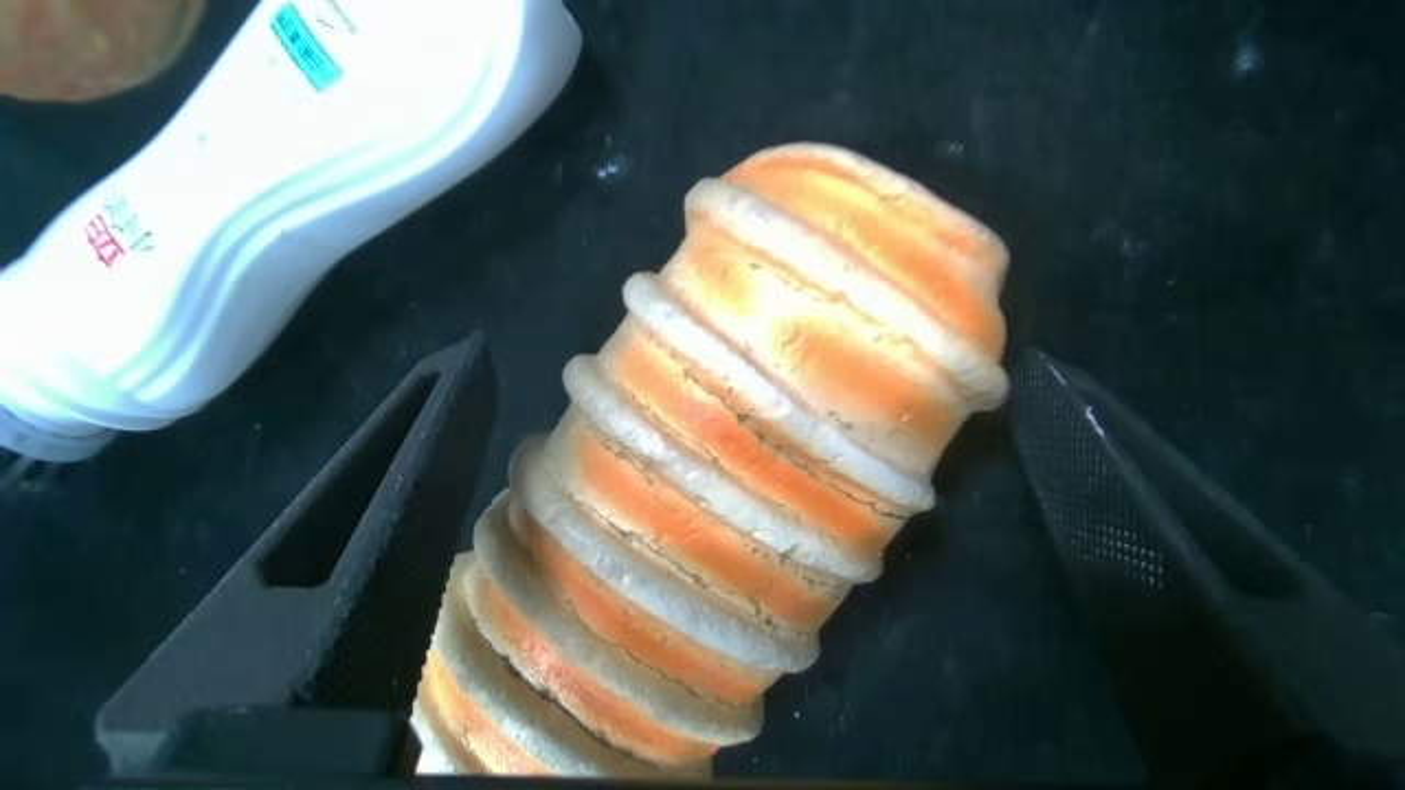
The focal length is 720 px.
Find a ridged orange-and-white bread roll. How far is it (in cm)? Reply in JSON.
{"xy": [747, 459], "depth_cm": 10.7}
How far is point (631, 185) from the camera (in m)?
0.14
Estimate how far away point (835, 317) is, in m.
0.10
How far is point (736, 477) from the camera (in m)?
0.11
